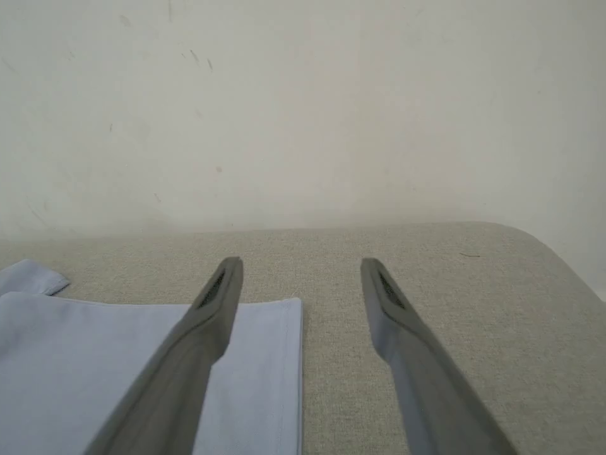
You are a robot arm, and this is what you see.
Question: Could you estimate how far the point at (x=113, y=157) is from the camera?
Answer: approx. 513 mm

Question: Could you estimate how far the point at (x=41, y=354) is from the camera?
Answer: approx. 268 mm

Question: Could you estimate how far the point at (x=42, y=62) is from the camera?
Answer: approx. 427 mm

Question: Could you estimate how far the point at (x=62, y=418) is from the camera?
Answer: approx. 220 mm

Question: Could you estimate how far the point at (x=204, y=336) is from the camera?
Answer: approx. 76 mm

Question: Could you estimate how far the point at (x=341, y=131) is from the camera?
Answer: approx. 469 mm

